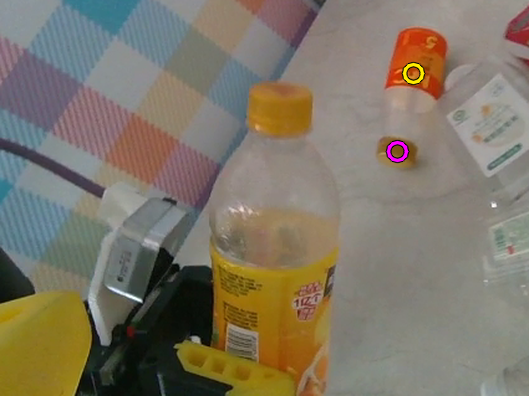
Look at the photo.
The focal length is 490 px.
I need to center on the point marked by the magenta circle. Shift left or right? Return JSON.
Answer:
{"result": "right"}
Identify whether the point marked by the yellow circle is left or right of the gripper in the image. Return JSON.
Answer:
{"result": "right"}
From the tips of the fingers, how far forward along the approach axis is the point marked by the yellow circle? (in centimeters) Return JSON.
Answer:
{"result_cm": 40.3}
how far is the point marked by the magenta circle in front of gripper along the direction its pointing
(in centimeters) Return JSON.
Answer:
{"result_cm": 35.3}
